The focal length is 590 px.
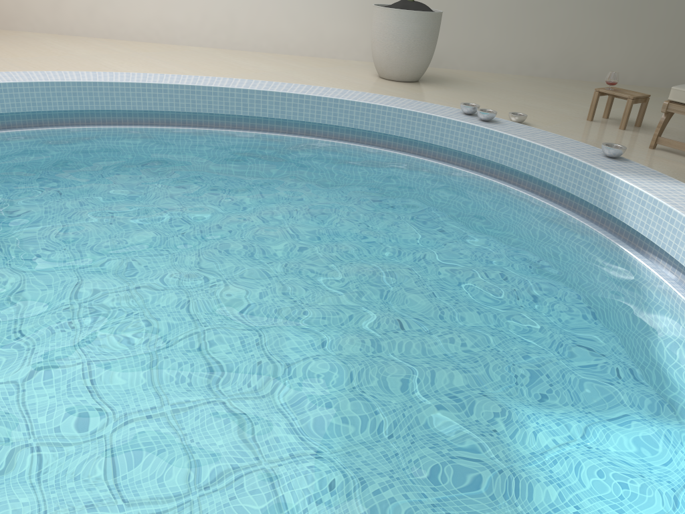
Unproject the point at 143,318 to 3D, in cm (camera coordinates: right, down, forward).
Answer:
(-74, 23, 221)

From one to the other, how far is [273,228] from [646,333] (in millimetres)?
1762

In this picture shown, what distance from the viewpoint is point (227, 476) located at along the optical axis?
62.1 inches

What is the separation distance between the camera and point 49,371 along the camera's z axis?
189cm

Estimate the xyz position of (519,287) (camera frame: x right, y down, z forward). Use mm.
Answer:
(800, 138, 2683)

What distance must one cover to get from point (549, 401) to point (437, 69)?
5310 millimetres

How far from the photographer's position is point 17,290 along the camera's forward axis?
2303mm

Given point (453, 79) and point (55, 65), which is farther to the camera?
point (453, 79)

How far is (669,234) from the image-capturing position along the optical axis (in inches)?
112

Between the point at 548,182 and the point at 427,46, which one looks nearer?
the point at 548,182

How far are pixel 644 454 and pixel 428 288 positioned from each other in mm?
1070

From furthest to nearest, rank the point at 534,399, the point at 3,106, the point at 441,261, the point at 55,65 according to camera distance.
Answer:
1. the point at 55,65
2. the point at 3,106
3. the point at 441,261
4. the point at 534,399

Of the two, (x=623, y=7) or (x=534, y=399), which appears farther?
(x=623, y=7)

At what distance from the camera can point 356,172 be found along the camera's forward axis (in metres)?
3.95

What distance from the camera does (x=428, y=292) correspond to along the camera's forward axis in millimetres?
2571

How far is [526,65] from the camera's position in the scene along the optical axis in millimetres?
6687

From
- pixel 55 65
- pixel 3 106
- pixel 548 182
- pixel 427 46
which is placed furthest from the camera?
pixel 427 46

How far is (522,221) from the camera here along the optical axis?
340 cm

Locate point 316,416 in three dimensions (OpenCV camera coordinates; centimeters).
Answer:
(-8, 49, 181)

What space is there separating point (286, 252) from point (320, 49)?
4.42 metres

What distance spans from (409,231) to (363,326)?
0.99 meters

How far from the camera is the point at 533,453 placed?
5.75 feet

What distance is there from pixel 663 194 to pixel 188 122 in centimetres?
332
